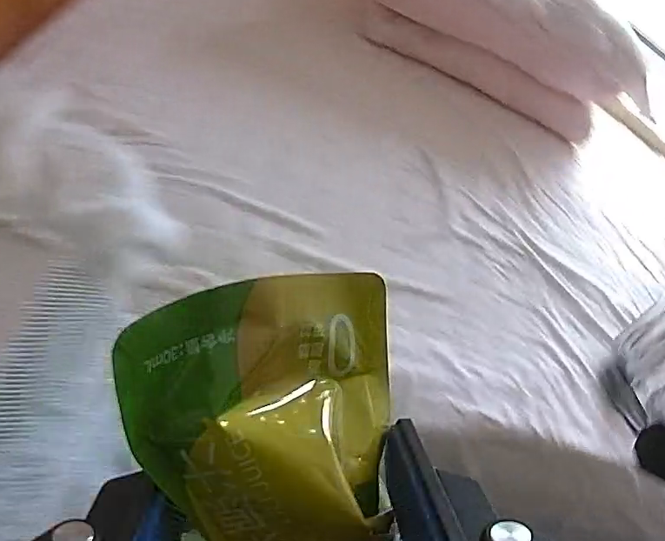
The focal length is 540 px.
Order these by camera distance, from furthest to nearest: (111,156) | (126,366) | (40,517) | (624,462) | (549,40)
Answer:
(549,40)
(624,462)
(111,156)
(40,517)
(126,366)

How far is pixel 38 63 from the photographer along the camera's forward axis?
2.394 feet

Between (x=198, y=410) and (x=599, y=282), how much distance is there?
3.456 ft

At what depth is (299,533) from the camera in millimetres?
87

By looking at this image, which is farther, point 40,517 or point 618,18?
point 618,18

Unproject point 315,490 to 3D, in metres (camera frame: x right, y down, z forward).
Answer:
(-0.002, 0.038, 0.087)

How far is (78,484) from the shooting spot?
0.236 metres

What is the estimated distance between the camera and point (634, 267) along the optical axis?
1.082 m

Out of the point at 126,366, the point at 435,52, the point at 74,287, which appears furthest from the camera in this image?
the point at 435,52

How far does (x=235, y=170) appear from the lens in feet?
2.484

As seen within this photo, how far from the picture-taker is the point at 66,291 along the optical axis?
0.810 ft

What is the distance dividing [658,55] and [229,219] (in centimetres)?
249.9

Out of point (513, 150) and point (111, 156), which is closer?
point (111, 156)

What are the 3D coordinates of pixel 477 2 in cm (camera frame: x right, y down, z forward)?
(31.1, -56.3, 99.6)

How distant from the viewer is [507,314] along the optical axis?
813 millimetres

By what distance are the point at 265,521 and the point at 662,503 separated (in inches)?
38.15

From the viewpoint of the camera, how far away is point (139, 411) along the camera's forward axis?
3.48 inches

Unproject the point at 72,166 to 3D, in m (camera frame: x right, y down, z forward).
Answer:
(-0.143, -0.060, 0.270)

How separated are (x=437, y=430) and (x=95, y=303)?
0.487 metres

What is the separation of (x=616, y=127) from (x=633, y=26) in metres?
1.061

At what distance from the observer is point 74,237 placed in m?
0.256

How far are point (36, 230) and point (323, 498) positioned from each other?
0.748 ft

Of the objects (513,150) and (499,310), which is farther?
(513,150)
